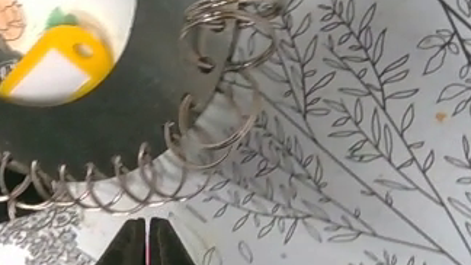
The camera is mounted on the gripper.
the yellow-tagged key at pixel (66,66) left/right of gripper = left
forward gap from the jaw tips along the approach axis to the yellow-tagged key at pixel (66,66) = 5 cm
